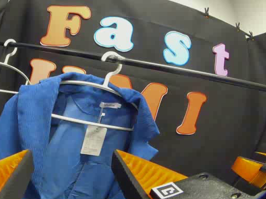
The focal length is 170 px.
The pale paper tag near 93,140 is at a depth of 40.6 cm.
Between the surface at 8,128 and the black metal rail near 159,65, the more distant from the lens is the black metal rail near 159,65.
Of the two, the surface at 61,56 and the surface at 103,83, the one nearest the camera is the surface at 103,83.
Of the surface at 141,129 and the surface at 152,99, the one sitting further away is the surface at 152,99.
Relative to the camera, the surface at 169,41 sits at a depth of 95.2 cm.
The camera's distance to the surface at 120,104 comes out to 42.9 cm.
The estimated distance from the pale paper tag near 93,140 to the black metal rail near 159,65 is 26.2 cm.
